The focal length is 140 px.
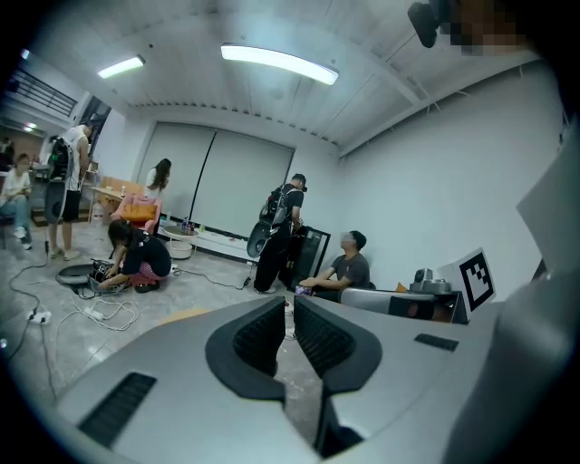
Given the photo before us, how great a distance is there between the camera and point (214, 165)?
8.720 feet

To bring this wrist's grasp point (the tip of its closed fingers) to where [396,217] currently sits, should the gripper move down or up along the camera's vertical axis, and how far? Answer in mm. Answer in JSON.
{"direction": "up", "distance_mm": 184}

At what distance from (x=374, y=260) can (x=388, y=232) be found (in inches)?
15.13

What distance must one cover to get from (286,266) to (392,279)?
5.748ft

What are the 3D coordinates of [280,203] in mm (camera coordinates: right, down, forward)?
(-111, -305, 1663)

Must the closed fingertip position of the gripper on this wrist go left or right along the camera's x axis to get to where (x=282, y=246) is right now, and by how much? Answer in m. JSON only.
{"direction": "left", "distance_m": 0.102}

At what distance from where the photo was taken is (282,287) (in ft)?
7.316

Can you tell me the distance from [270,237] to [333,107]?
2.284m

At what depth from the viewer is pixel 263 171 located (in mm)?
2880

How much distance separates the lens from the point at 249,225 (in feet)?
9.661

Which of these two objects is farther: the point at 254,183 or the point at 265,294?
the point at 254,183

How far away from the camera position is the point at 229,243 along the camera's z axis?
2.732m

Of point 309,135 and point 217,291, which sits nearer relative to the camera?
point 217,291

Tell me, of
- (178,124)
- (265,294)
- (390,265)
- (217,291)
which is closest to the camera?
(390,265)

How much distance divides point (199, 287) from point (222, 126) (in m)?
3.161

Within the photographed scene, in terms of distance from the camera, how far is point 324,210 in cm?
294.7

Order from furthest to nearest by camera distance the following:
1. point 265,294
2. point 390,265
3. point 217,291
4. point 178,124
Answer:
point 178,124
point 265,294
point 217,291
point 390,265

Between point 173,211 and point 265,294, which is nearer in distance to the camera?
point 265,294

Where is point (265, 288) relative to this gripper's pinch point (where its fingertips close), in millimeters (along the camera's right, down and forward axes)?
(-364, 829, 1778)

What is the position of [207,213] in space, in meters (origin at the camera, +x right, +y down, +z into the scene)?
(-1.804, -0.324, 2.737)

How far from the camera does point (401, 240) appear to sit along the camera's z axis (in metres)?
1.237

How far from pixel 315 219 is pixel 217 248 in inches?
85.50

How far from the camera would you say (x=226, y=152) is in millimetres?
2678

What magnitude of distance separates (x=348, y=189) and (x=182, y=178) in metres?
3.596

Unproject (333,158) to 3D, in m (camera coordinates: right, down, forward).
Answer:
(1.039, -1.645, 2.932)

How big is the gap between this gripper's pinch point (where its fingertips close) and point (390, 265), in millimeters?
1656

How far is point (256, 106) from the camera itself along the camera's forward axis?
2.128 metres
